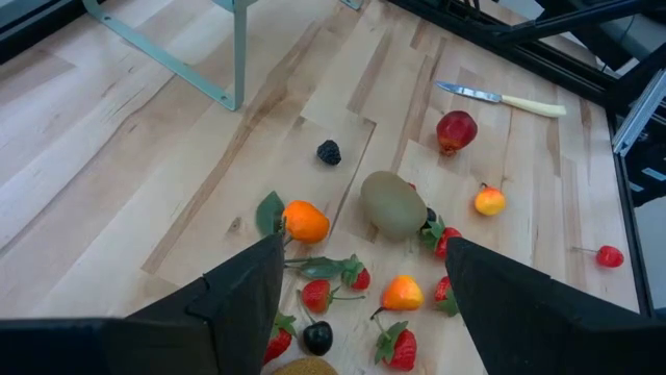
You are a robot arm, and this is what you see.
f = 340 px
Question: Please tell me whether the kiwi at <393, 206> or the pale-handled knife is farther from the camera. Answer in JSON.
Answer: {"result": "pale-handled knife"}

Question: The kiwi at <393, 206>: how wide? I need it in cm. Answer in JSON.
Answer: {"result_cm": 6.9}

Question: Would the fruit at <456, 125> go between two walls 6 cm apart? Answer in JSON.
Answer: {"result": true}

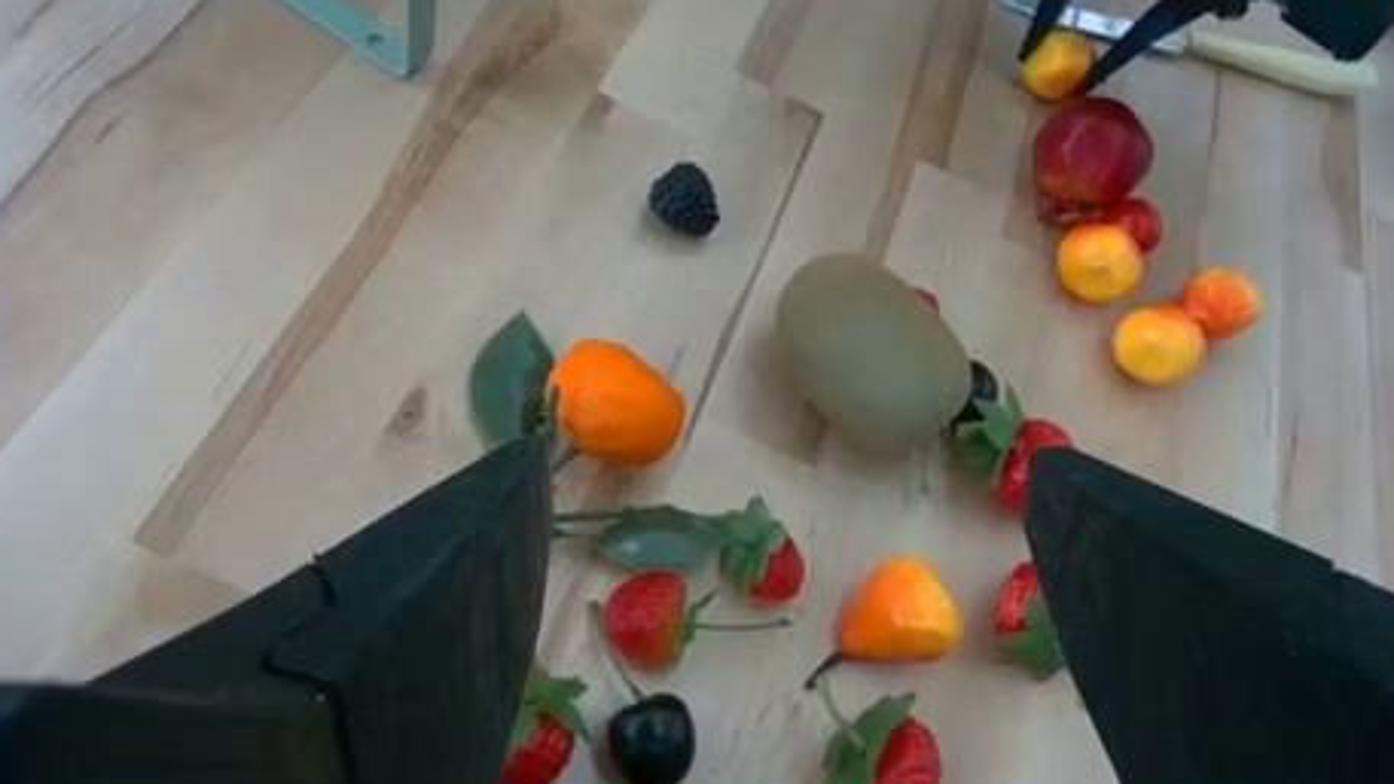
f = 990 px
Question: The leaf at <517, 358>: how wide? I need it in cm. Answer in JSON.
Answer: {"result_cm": 3.3}

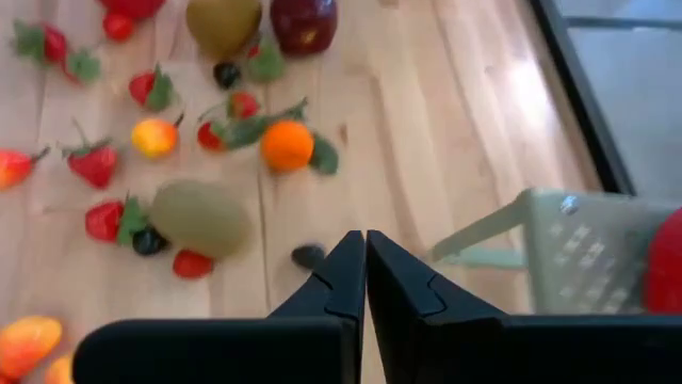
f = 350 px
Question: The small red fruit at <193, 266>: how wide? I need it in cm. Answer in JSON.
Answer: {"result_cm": 2.7}

